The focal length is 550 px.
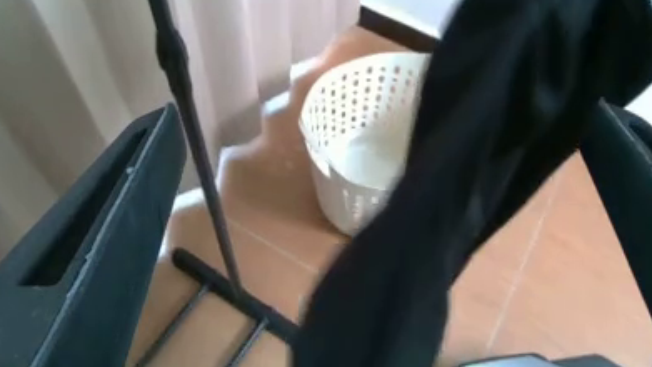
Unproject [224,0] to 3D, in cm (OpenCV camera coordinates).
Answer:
(-18.9, -34.0, 99.0)

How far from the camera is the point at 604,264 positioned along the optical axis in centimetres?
136.8

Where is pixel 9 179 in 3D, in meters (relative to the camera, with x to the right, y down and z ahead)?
(-0.512, -0.008, 0.892)

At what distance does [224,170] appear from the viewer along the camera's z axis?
1.53m

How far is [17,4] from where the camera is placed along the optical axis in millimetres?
690

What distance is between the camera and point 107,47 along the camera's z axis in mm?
847

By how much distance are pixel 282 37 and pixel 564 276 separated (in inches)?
36.94

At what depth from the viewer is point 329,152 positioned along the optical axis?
57.46 inches

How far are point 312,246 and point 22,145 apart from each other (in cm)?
72.7

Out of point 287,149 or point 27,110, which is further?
point 287,149

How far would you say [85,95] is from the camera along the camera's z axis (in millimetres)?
884

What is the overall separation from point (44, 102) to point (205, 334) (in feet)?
2.19

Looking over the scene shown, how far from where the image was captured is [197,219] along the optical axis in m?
1.43

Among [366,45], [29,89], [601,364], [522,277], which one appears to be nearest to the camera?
[29,89]

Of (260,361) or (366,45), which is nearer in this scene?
(260,361)

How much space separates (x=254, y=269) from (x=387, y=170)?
0.43 m

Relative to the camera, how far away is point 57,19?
755 mm

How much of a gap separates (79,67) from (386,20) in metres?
1.16

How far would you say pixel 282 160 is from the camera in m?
1.56

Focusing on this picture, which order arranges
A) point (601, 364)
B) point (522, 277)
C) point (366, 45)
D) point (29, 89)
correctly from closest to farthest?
1. point (29, 89)
2. point (601, 364)
3. point (522, 277)
4. point (366, 45)

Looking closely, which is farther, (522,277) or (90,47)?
(522,277)

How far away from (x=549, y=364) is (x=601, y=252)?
1.683 feet

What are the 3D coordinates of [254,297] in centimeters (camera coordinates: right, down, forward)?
(-16.9, 26.7, 131.1)
